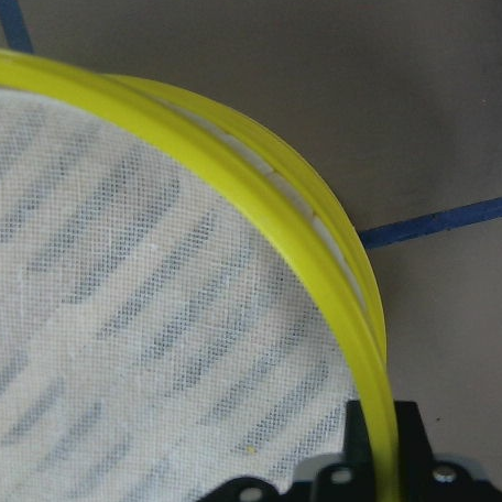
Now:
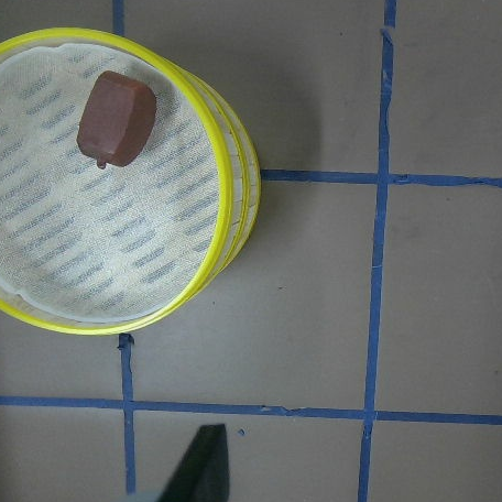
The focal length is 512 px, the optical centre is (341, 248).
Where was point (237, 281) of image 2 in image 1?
hidden
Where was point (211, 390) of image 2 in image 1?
out of view
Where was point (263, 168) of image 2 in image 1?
[363, 229]
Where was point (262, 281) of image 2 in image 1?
hidden
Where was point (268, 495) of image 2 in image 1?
out of view
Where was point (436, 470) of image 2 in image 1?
out of view
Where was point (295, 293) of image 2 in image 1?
[463, 420]
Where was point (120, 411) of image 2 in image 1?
out of view
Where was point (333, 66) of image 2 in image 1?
[447, 7]
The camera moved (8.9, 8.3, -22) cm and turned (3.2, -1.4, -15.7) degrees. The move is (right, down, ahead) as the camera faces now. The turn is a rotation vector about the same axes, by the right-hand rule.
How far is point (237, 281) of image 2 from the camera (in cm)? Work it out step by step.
Same point in image 1: hidden, so can't triangulate
Depth by eye ~ 49.6 cm
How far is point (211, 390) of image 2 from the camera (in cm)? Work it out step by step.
Same point in image 1: out of view, so can't triangulate
Depth by eye ~ 51.7 cm
